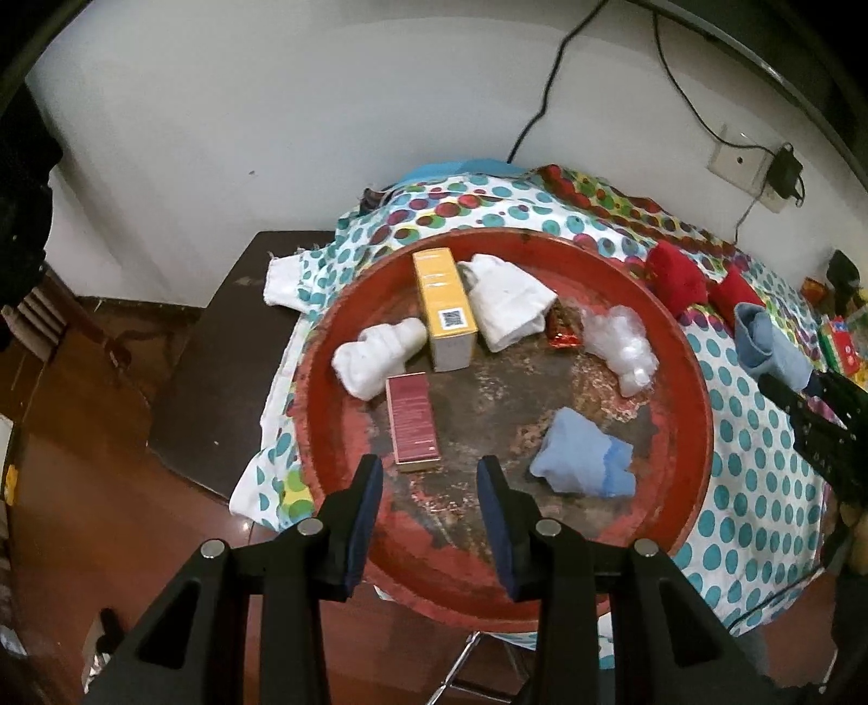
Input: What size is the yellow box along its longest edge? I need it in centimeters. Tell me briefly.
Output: It measures roughly 9.8 cm.
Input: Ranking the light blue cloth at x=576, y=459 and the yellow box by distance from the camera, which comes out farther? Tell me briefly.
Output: The yellow box is the more distant one.
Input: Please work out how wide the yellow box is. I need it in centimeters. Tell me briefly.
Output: Something like 3.3 cm.
